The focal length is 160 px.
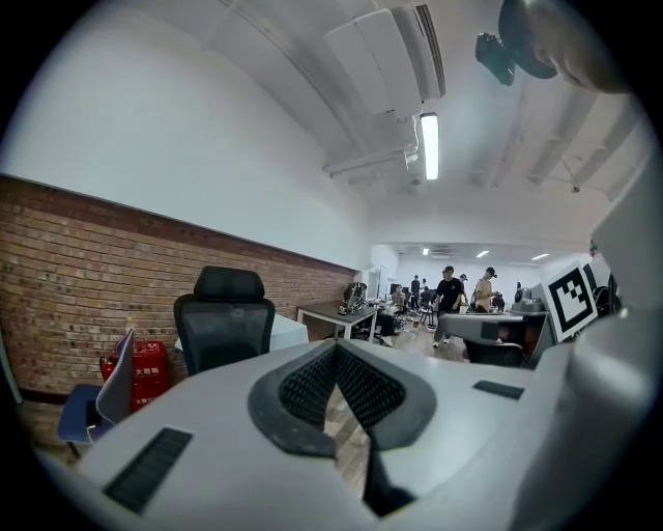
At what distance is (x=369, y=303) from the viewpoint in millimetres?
2810

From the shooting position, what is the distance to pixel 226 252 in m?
1.203

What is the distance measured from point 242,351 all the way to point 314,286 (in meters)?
1.621

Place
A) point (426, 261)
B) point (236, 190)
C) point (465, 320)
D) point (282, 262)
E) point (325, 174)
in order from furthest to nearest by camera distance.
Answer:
1. point (426, 261)
2. point (325, 174)
3. point (282, 262)
4. point (236, 190)
5. point (465, 320)

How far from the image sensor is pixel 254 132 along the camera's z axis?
111.7 centimetres

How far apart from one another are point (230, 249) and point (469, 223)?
3916 millimetres

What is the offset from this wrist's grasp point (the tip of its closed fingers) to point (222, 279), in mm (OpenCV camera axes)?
(-544, 20, 566)

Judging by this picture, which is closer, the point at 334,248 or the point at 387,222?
the point at 334,248

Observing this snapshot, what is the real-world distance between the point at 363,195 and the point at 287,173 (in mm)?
2181

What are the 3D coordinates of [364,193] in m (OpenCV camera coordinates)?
(0.717, -1.558, 3.208)

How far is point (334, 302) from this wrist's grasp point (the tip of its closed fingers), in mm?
2599

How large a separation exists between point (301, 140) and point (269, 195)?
960mm

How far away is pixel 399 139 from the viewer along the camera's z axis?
5.819 ft

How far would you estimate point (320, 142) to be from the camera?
1909mm

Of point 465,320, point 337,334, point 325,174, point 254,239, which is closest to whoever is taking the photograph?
point 465,320

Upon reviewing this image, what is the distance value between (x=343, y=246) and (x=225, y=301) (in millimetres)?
2182

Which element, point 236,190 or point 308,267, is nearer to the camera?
point 236,190

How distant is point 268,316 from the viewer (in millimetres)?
838

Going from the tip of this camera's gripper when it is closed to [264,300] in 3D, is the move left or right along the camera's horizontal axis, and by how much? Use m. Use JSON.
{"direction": "left", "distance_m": 0.388}

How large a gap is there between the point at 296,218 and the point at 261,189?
52.1 cm

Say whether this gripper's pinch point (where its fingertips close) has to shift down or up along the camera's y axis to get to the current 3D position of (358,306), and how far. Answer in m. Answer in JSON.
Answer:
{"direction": "down", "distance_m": 0.529}

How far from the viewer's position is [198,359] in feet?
1.689

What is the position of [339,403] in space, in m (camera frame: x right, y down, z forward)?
(0.074, 1.307, 1.177)

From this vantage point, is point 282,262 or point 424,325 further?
point 424,325

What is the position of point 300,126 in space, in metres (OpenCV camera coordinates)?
(-0.388, -1.774, 1.595)

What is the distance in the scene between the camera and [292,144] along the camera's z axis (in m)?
1.539

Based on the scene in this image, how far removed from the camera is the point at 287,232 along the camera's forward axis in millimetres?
1620
